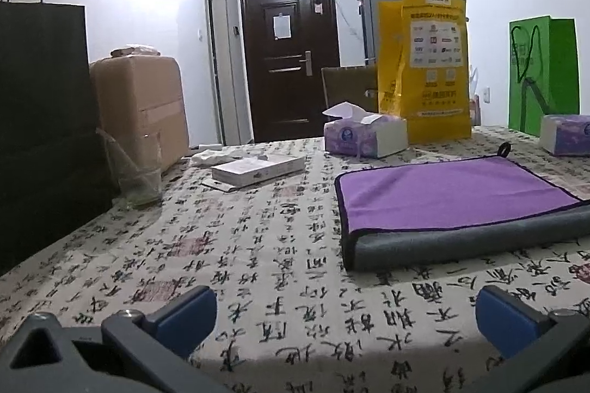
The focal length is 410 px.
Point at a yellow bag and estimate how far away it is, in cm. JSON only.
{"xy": [423, 31], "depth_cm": 73.8}
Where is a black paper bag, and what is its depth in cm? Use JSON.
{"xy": [18, 159], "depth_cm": 37.0}
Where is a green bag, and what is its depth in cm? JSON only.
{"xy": [544, 63], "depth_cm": 77.3}
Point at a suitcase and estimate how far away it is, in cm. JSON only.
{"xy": [139, 90], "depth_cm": 59.9}
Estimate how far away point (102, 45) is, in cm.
263.7
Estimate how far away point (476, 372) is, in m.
0.24
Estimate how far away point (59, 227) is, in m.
0.44
